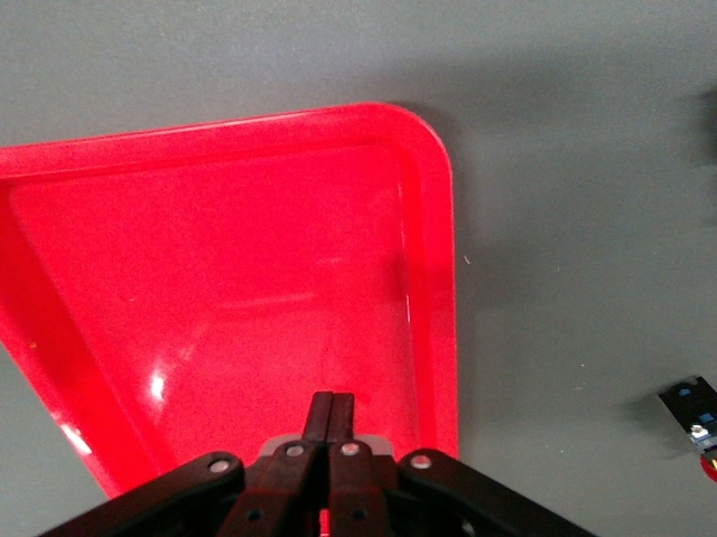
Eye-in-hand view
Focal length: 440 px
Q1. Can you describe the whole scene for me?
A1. A bright red, empty tray with rounded corners sits on a plain grey surface, with a black gripper reaching in from the bottom of the view. At the right edge, part of a small dark object that looks like a circuit board is visible, with something red beside it.

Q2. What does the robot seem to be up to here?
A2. Hovering over a container, perhaps placing or picking something

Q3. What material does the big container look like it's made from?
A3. Shiny plastic

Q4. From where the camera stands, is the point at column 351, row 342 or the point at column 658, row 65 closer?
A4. point at column 658, row 65

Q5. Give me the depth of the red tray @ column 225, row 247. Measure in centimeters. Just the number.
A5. 24.8

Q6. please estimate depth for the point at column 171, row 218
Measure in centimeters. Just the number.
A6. 23.9

